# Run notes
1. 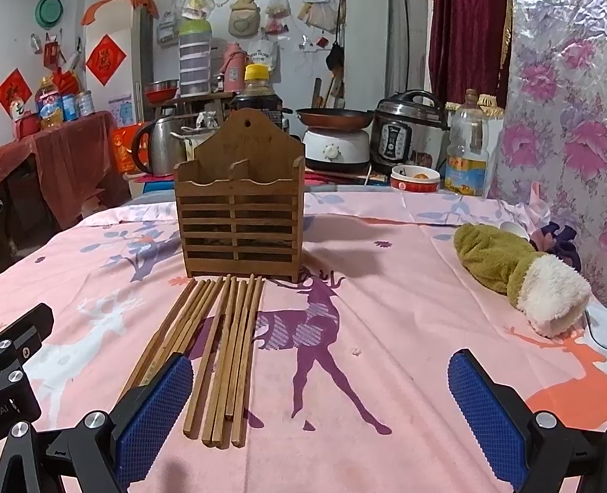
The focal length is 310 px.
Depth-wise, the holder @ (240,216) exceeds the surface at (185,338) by 3 inches.
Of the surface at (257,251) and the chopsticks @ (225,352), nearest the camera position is the chopsticks @ (225,352).
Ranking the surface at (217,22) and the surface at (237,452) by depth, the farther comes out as the surface at (217,22).
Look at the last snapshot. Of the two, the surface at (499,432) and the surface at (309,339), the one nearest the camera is the surface at (499,432).
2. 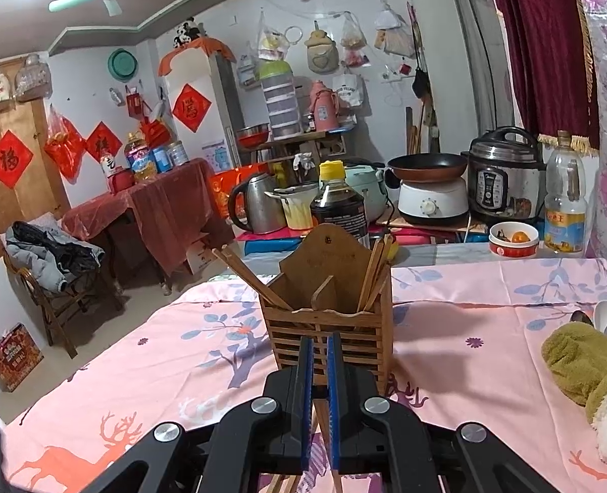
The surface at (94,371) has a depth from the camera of 18 inches.
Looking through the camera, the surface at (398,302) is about 20 inches away.
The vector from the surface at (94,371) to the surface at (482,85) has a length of 97 inches.
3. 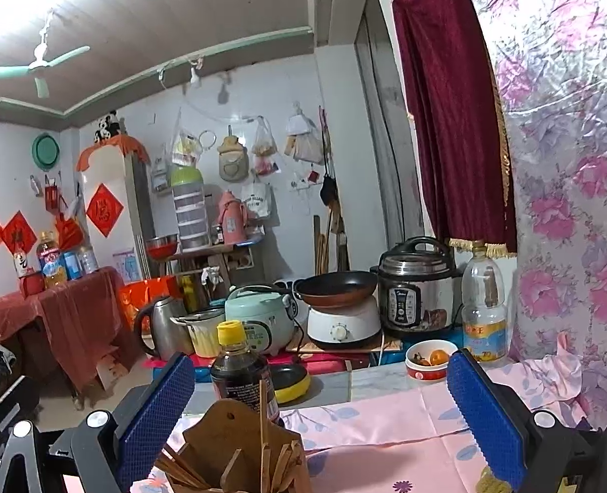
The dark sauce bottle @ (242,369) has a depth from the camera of 13 inches.
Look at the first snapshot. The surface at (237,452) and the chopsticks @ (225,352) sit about 4 inches from each other.
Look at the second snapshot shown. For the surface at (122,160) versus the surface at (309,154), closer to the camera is the surface at (122,160).
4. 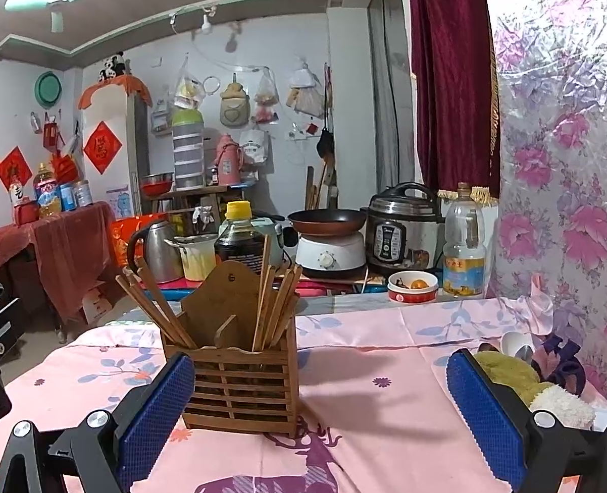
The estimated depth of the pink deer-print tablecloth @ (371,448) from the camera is 11 inches.
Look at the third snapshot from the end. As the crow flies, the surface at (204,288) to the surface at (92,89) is 105 inches.
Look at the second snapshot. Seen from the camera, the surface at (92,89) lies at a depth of 82 inches.
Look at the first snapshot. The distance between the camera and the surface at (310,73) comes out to 86 inches.
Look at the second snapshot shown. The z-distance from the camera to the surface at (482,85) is 67 inches.
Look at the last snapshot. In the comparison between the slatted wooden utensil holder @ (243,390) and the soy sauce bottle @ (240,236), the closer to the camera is the slatted wooden utensil holder.
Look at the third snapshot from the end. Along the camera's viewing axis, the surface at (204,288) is 29 inches out.
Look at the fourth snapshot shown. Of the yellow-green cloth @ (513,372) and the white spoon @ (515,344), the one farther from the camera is the white spoon.
